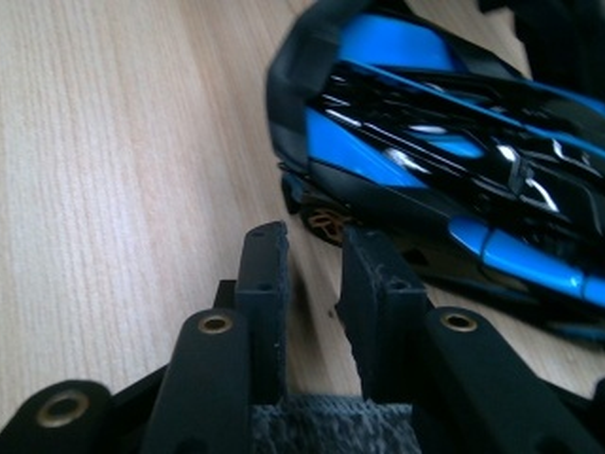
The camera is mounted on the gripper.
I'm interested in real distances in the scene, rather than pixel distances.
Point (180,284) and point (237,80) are 71 mm apart.
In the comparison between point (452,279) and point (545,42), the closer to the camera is point (452,279).
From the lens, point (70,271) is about 104 mm away.
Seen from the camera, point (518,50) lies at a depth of 162 mm.
